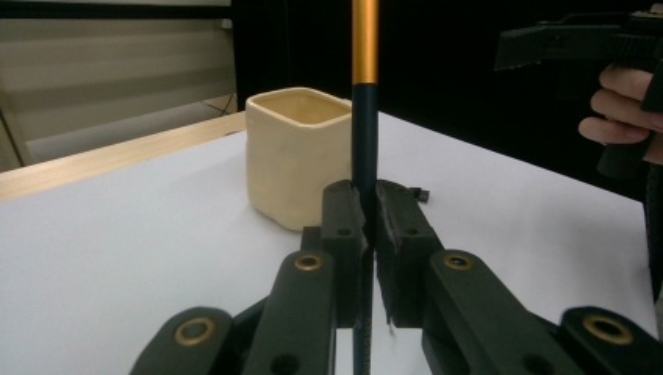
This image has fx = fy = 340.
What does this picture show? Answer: A dark gripper holds a slim, dark and gold stick upright in front of a container on a table, with part of a person's hand at the right.
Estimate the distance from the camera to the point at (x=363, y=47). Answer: 8.4 cm
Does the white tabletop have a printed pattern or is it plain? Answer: Plain
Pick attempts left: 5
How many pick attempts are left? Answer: 5 attempts
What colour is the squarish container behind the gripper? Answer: The container is a pale cream yellow.
